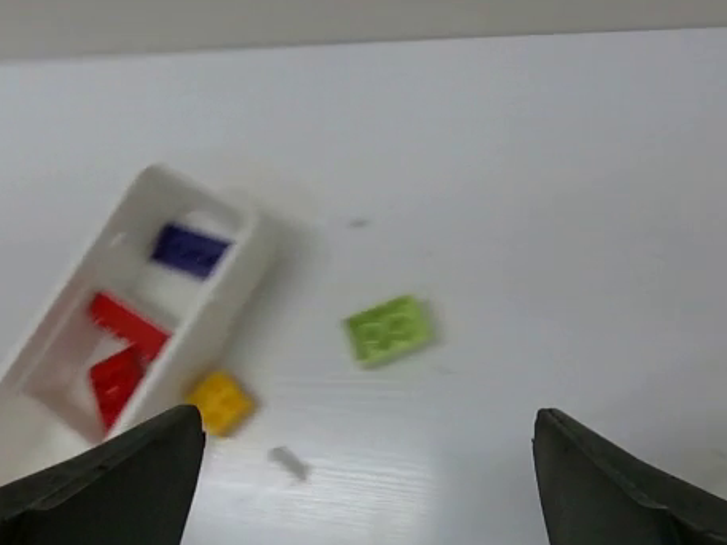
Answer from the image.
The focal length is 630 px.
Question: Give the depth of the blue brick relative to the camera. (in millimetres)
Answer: 438 mm

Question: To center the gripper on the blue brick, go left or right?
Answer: left

